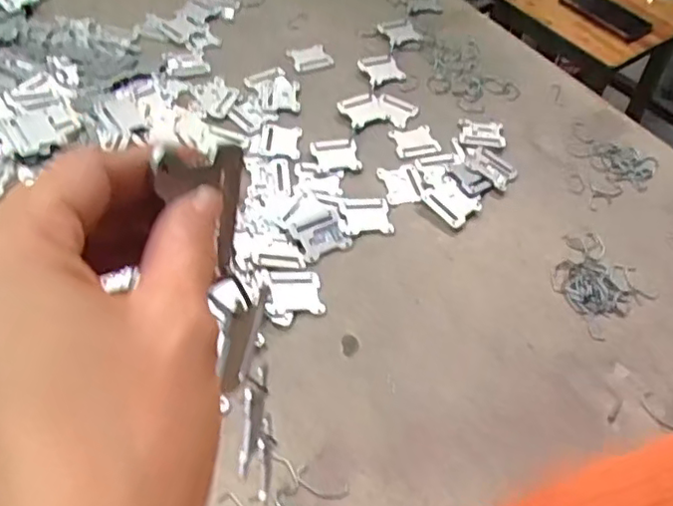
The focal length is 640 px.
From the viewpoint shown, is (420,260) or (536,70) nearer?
(420,260)

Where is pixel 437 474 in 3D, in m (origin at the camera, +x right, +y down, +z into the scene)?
(0.077, 0.168, 0.482)

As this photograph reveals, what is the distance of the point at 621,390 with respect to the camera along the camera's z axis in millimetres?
544

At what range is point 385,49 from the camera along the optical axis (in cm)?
81.0

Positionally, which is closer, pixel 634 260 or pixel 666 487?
pixel 666 487

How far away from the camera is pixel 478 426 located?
1.676ft

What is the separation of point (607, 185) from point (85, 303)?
2.215 ft

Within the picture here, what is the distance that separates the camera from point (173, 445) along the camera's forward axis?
0.425ft

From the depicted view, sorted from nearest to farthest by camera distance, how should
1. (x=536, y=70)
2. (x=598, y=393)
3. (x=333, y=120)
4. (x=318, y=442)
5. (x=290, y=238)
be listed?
(x=318, y=442), (x=598, y=393), (x=290, y=238), (x=333, y=120), (x=536, y=70)

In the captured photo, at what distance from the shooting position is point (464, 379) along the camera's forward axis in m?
0.539

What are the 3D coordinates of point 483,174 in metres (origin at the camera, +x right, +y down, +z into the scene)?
(0.157, -0.084, 0.680)

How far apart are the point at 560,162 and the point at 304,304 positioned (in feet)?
1.166

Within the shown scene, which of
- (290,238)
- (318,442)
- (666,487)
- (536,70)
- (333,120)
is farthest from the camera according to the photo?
(536,70)

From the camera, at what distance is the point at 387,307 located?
57.9cm

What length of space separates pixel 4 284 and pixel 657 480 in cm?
27.0

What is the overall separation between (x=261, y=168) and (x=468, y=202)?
21.7 cm

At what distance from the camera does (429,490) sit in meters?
0.475

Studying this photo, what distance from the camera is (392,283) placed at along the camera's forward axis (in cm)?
59.3

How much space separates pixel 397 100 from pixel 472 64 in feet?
0.424

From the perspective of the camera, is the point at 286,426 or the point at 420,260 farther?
the point at 420,260

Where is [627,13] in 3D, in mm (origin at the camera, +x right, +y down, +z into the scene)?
(558, -459, 1217)

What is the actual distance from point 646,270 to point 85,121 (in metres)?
0.577

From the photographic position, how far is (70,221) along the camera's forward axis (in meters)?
0.147
